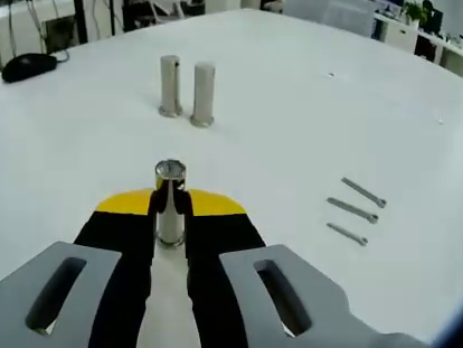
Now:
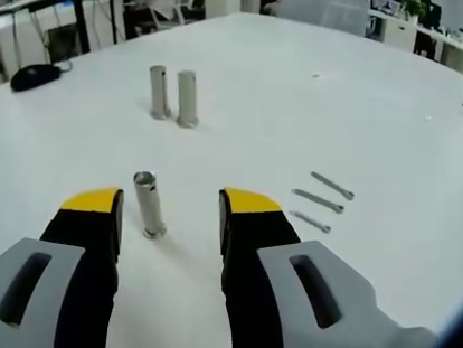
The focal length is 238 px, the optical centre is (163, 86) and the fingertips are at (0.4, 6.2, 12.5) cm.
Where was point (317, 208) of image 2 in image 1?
[351, 218]
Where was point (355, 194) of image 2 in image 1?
[386, 202]
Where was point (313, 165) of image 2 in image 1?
[342, 170]
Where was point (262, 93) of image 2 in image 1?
[278, 91]
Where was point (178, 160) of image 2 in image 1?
[195, 160]
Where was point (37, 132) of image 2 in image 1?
[29, 127]
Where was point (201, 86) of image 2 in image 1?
[217, 81]
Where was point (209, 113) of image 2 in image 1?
[222, 111]
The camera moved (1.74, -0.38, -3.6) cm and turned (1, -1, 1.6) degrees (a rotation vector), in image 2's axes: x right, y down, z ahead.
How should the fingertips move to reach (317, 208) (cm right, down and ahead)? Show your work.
In image 1: (351, 218)
Lens distortion: too large to triangulate
Depth by eye ≈ 15.1 cm
Right of the camera ≈ 13.0 cm
Down from the camera ≈ 10.3 cm
Offset = (right, down, depth) - fingertips = (13.0, 10.3, 15.1) - (0.4, 6.2, 12.5) = (12.6, 4.1, 2.6) cm
Would closing now pinch that exact spot? no
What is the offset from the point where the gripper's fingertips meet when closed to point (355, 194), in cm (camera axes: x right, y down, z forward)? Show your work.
In image 1: (386, 202)
Lens distortion: too large to triangulate
Depth by eye ≈ 15.0 cm
Right of the camera ≈ 17.8 cm
Down from the camera ≈ 10.0 cm
Offset = (right, down, depth) - fingertips = (17.8, 10.0, 15.0) - (0.4, 6.2, 12.5) = (17.4, 3.8, 2.5) cm
Would closing now pinch that exact spot? no
